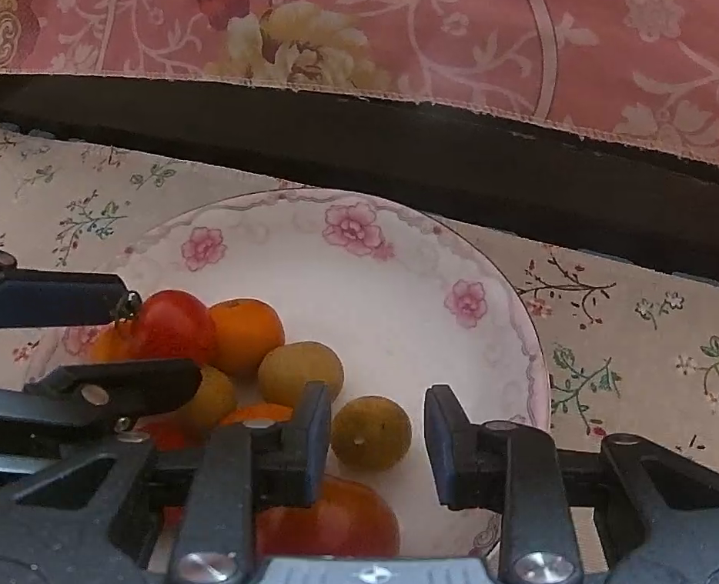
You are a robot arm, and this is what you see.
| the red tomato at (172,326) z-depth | 17.5 cm. |
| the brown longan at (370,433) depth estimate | 17.0 cm. |
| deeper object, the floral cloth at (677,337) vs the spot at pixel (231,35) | The spot at pixel (231,35). |
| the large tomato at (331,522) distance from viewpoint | 12.9 cm. |
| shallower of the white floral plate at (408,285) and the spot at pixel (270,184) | The white floral plate at (408,285). |
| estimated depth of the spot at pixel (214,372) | 18.9 cm. |
